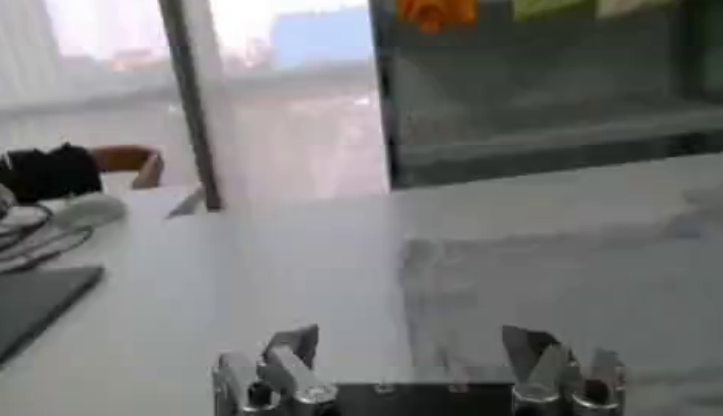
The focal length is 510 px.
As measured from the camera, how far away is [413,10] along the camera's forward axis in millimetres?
1160

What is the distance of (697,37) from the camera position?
144.9 centimetres

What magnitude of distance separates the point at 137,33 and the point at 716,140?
1914 millimetres

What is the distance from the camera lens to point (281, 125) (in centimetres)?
186.9

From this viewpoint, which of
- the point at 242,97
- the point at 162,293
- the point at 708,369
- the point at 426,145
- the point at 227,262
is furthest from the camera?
the point at 242,97

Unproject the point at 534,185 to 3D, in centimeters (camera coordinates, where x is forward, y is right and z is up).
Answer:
(68.7, 23.7, 3.1)

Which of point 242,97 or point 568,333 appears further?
point 242,97

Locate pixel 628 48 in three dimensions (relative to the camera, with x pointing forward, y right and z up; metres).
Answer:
(1.525, 0.819, 0.490)

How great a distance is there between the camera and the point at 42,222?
0.806 meters

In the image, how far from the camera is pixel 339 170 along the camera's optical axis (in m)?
1.902

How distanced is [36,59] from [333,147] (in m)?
1.114

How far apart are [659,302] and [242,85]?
5.519ft

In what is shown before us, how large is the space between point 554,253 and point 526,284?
0.066 metres

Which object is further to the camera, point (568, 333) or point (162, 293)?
point (162, 293)

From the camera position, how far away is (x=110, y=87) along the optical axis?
1.881 meters

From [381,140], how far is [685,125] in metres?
0.961

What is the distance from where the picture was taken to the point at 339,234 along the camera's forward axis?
1.990 ft

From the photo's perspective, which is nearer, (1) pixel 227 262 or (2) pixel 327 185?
(1) pixel 227 262

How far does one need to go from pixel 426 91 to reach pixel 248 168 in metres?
0.744

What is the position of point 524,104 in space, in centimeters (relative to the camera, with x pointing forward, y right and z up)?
(158.9, 51.7, 32.9)

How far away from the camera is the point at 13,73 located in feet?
6.187

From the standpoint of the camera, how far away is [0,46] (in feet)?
6.103

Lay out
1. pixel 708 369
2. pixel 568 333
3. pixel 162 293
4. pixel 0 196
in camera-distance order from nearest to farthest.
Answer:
1. pixel 708 369
2. pixel 568 333
3. pixel 162 293
4. pixel 0 196
